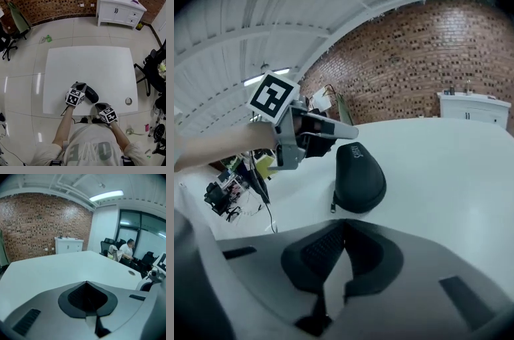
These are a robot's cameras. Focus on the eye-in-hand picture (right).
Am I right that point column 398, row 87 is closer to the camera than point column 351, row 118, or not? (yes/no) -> yes
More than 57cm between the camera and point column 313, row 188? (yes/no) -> no
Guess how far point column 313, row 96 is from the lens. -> In camera coordinates, point column 313, row 96 has a depth of 218cm.
